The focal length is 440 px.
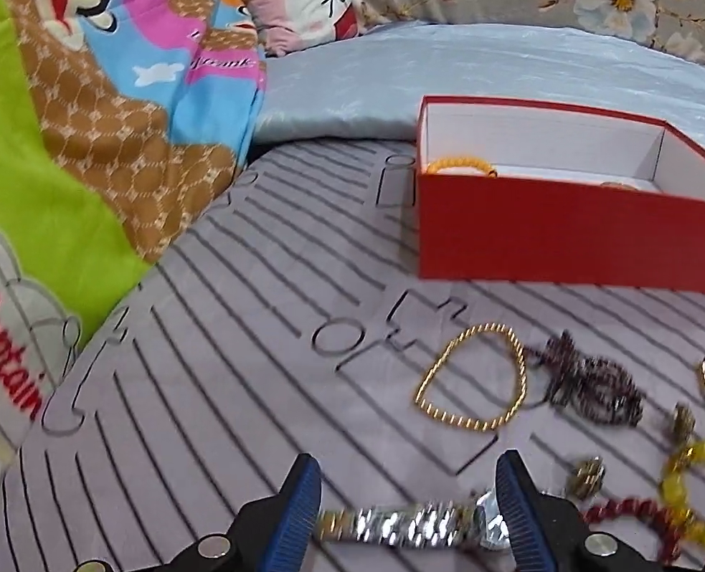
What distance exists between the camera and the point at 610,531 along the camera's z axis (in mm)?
124

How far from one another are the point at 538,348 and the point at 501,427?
0.052 metres

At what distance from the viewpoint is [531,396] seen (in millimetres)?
179

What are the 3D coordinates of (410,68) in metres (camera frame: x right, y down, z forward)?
(0.074, -0.317, 0.581)

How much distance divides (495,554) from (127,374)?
0.199 meters

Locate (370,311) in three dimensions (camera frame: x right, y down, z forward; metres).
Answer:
(0.009, 0.013, 0.234)

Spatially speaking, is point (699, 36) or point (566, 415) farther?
point (699, 36)

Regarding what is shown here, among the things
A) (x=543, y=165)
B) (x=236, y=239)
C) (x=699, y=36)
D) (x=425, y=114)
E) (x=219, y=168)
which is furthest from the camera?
(x=699, y=36)

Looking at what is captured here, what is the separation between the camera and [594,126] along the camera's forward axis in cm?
33.5

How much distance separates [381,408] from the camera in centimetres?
18.4

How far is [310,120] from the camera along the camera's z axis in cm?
43.4

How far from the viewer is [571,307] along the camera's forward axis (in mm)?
219

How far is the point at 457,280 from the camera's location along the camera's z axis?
24.7cm

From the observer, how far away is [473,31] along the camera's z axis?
36.03 inches

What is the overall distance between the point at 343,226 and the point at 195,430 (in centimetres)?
17.5

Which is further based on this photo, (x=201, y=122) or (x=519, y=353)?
(x=201, y=122)

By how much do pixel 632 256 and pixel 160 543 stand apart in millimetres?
274

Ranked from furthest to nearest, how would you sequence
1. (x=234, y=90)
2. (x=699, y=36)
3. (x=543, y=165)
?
(x=699, y=36) > (x=234, y=90) > (x=543, y=165)

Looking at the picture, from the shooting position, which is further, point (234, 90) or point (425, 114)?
point (234, 90)

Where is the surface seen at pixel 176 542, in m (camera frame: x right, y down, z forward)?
(-0.073, 0.096, 0.142)

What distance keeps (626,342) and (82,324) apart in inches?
12.60

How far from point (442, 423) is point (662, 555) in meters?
0.107

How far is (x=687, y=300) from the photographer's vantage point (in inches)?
8.40
